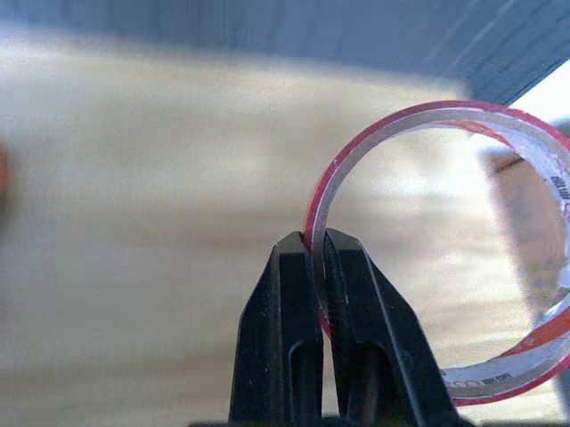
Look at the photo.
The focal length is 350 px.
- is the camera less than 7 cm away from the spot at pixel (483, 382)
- no
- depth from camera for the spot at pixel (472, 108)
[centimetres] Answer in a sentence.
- The range from the camera to the spot at pixel (472, 108) is 9.4 cm.
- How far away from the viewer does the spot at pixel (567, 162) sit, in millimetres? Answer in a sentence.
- From the viewpoint of this photo, the spot at pixel (567, 162) is 100 mm away.
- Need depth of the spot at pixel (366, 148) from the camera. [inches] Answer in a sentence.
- From the lens, the spot at pixel (366, 148) is about 3.7 in away.
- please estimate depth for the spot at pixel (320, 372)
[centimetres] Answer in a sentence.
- The estimated depth of the spot at pixel (320, 372) from the camera is 6.4 cm.
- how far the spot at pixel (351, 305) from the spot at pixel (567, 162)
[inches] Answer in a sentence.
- distance from the spot at pixel (351, 305) to the spot at pixel (567, 162) is roughly 3.3 in
